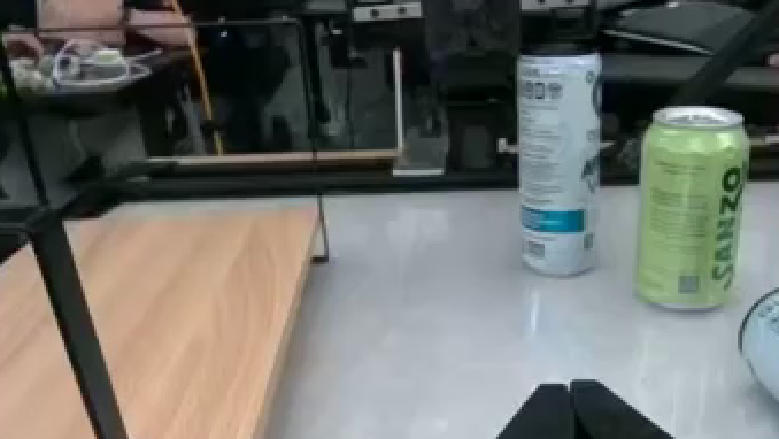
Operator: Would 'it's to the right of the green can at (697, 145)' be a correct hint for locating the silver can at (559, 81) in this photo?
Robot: No.
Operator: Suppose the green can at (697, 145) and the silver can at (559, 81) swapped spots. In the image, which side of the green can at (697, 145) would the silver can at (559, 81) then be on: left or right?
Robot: Right.
